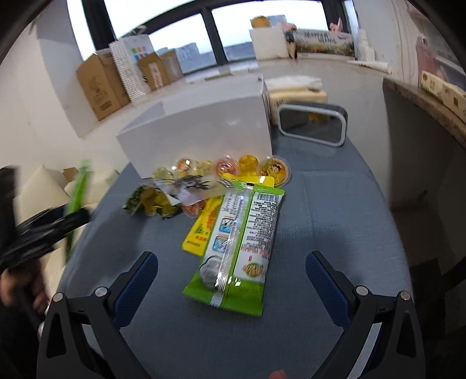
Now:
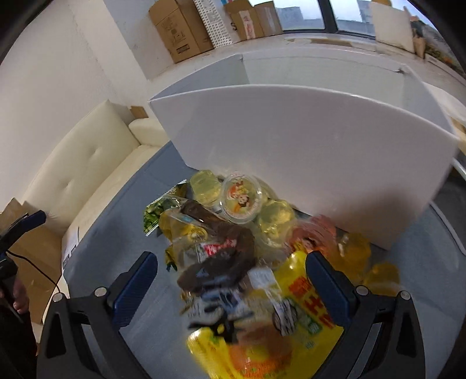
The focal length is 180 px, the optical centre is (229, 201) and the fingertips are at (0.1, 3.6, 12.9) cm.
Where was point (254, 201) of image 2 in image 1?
[192, 165]
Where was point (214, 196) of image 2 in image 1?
[168, 177]
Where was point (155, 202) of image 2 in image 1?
[133, 193]
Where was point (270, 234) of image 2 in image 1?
[206, 173]
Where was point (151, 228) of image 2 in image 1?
[135, 208]
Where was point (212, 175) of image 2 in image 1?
[163, 168]
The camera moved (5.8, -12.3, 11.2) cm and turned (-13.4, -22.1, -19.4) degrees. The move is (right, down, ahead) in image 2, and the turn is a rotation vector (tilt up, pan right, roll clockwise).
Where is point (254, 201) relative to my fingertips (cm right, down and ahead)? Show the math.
In image 1: (192, 165)
Lens distortion: small
Without the rotation = (192, 165) rotated by (13.4, 22.1, 19.4) degrees = (284, 119)
Parallax in y = 119 - 201 = -82 px
Pixels from centre = 119 - 201 = -82 px
Depth = (focal length * move down - pixels from centre * move ahead) / parallax = (180 * (-12.3) - (-82) * 11.2) / (-82) = (-2214 - (-918.4)) / (-82) = -1295.6 / (-82) = 15.8 cm
Right of the camera = (x - centre x) * depth / focal length = (254 - 229) * 15.8 / 180 = 2.2 cm
Down from the camera = (y - centre y) * depth / focal length = (201 - 201) * 15.8 / 180 = 0.0 cm
Offset = (right, down, depth) - fingertips = (2.2, 0.0, 15.8) - (0.1, 3.6, 12.9) = (2.1, -3.6, 2.9) cm
Would the fingertips close on that exact spot? no
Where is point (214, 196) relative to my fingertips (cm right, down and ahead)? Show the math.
In image 1: (168, 177)
Lens distortion: small
Without the rotation = (168, 177) rotated by (13.4, 22.1, 19.4) degrees = (256, 126)
Parallax in y = 126 - 196 = -70 px
Pixels from centre = 126 - 201 = -75 px
Depth = (focal length * move down - pixels from centre * move ahead) / parallax = (180 * (-12.3) - (-75) * 11.2) / (-70) = (-2214 - (-840)) / (-70) = -1374 / (-70) = 19.6 cm
Right of the camera = (x - centre x) * depth / focal length = (214 - 229) * 19.6 / 180 = -1.6 cm
Down from the camera = (y - centre y) * depth / focal length = (196 - 201) * 19.6 / 180 = -0.5 cm
Offset = (right, down, depth) - fingertips = (-1.6, -0.5, 19.6) - (0.1, 3.6, 12.9) = (-1.7, -4.1, 6.7) cm
Would the fingertips close on that exact spot? no
